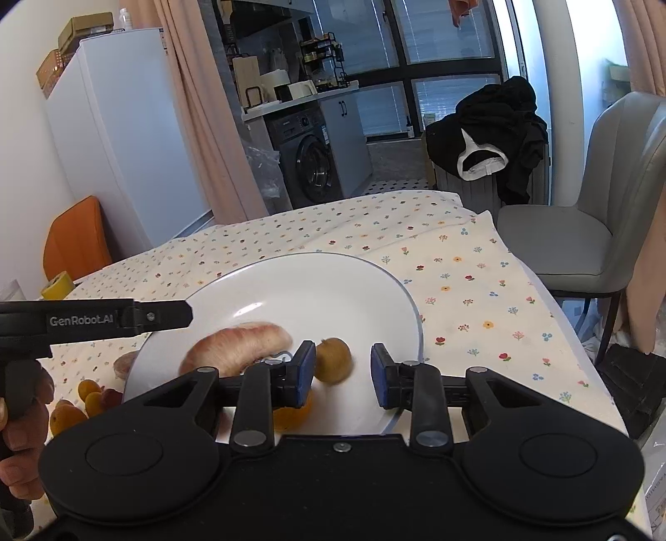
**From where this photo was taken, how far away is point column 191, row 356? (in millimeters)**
203 millimeters

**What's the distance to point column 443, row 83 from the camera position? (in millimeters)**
2097 millimeters

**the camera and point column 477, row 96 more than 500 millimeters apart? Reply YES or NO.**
YES

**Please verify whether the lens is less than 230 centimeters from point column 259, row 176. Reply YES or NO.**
YES

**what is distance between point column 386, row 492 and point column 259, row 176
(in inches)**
59.0 inches

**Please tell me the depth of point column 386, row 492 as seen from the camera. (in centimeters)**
4.3 centimeters

